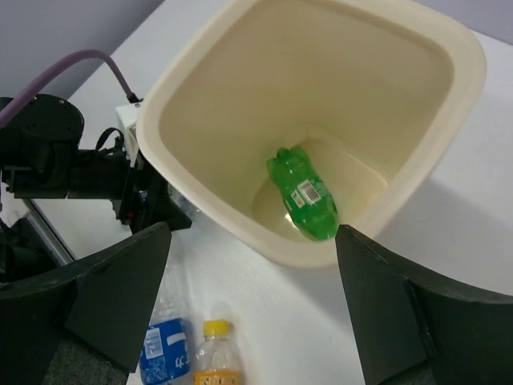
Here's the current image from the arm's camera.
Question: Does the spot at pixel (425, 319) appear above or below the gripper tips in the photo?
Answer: below

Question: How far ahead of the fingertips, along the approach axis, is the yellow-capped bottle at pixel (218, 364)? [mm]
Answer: 8 mm

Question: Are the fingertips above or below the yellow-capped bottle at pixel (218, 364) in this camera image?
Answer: above

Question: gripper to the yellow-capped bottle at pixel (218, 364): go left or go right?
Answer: left

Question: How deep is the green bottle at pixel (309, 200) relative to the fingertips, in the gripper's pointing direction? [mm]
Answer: 162 mm

